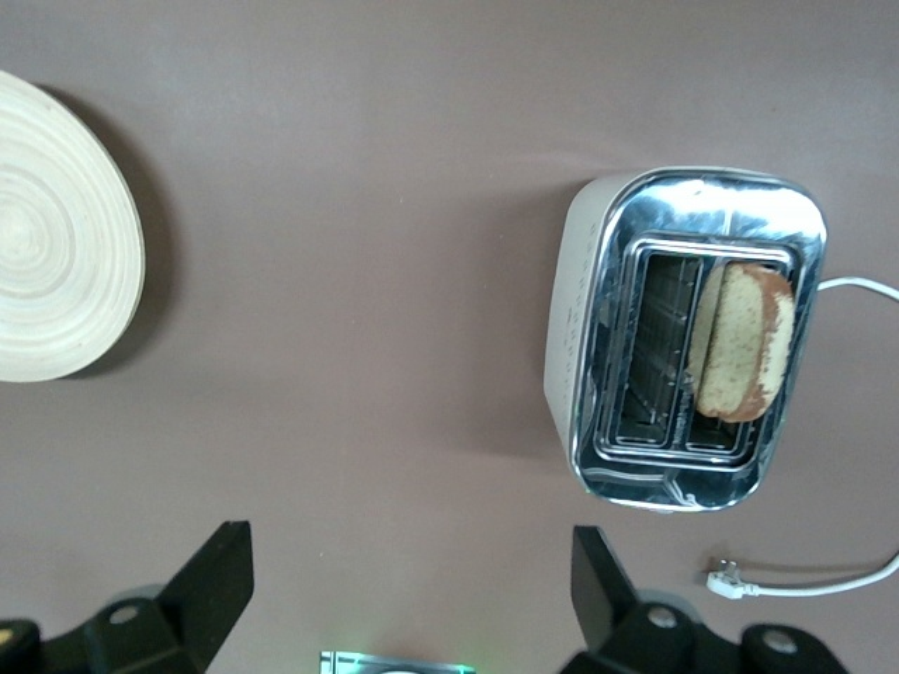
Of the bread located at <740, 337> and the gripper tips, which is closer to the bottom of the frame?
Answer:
the gripper tips
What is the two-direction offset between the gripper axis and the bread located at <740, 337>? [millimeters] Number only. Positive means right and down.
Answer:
[196, -39]
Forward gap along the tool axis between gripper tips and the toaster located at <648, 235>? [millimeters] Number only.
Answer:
205
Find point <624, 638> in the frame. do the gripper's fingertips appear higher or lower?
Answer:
higher
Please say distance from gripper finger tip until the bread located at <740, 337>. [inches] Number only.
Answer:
10.7
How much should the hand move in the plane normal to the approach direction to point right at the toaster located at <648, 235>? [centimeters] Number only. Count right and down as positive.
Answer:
[14.1, -10.5]
